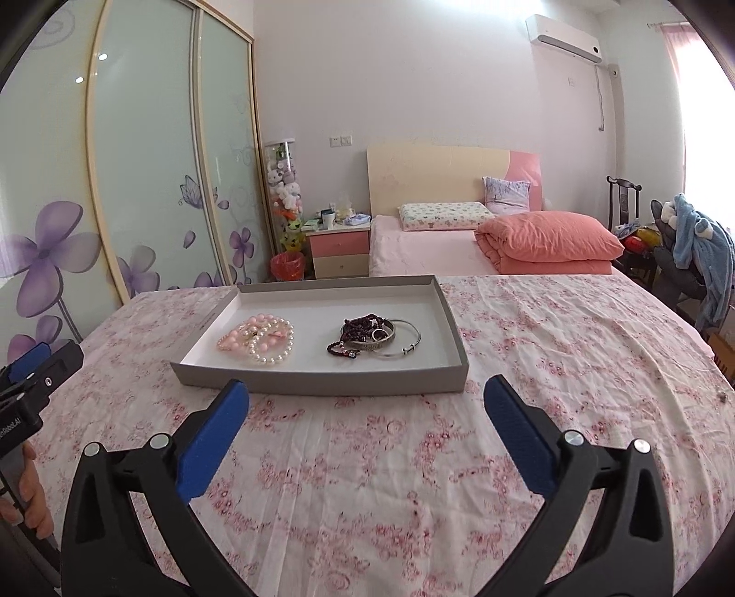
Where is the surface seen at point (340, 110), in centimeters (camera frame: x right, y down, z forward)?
(-21.0, -146.9, 186.9)

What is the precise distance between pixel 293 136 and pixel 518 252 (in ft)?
6.200

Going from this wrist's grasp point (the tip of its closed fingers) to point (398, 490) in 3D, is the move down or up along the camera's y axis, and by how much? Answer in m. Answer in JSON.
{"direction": "down", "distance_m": 0.104}

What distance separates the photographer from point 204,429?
0.069 meters

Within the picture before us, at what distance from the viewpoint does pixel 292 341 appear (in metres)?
0.345

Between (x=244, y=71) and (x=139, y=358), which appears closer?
(x=139, y=358)

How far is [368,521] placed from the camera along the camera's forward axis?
15.1 cm

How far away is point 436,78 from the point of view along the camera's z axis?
1.696 metres

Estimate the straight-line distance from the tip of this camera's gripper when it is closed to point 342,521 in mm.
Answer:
122

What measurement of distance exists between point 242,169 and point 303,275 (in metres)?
0.935

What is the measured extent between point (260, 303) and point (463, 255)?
1197 mm

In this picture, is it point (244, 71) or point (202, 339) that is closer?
point (202, 339)

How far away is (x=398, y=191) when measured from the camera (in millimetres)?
2085

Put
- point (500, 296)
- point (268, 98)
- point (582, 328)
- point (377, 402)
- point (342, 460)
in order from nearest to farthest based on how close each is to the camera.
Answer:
point (342, 460)
point (377, 402)
point (582, 328)
point (500, 296)
point (268, 98)

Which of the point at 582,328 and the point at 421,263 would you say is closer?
the point at 582,328

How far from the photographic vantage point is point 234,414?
0.296 ft

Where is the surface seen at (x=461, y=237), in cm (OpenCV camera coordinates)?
(57.8, -37.2, 163.7)

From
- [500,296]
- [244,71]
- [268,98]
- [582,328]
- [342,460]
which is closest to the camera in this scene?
[342,460]

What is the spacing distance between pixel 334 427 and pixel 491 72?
263.5cm

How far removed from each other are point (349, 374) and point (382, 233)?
1.620 metres

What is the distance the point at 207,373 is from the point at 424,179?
2129 millimetres

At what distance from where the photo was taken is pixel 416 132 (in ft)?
6.326

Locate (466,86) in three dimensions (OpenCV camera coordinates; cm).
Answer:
(80.4, -170.3, 170.6)

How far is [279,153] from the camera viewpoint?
1.877 m

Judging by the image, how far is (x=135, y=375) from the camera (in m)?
0.288

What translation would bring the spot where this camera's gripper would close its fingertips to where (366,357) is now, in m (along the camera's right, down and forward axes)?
(-0.002, 0.030, 0.181)

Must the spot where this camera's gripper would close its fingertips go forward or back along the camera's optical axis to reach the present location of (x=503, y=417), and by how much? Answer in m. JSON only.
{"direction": "back", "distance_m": 0.043}
